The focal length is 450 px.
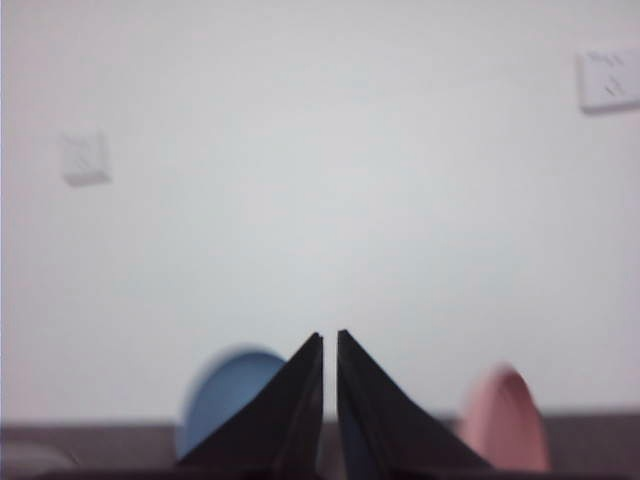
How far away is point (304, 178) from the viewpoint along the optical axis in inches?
30.65

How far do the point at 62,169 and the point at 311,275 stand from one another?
0.517 metres

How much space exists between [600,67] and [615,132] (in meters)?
0.099

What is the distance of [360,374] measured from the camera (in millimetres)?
98

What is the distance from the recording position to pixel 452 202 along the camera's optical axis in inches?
28.90

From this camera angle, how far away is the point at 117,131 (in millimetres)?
838

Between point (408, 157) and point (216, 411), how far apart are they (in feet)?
1.566

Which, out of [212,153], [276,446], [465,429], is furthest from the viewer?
[212,153]

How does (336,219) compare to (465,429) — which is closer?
(465,429)

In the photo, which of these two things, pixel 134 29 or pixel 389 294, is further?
pixel 134 29

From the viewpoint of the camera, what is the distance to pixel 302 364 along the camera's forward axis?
0.339 feet

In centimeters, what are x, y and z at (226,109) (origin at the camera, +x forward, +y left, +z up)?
(80.0, 18.0, 22.8)

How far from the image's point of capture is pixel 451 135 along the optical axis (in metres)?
0.731

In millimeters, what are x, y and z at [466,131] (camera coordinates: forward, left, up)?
(726, -221, 172)

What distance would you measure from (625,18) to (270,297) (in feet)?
2.327

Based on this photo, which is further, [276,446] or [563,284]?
[563,284]

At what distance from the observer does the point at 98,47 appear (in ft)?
2.754

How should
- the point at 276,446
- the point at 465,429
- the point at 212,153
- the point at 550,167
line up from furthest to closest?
the point at 212,153, the point at 550,167, the point at 465,429, the point at 276,446

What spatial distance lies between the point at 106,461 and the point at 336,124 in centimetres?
64.8

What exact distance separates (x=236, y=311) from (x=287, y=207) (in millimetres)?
208

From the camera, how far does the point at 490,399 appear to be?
0.411m

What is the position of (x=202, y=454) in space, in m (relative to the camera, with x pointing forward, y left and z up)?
(0.071, 0.020, -0.034)

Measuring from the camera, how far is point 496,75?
28.16 inches
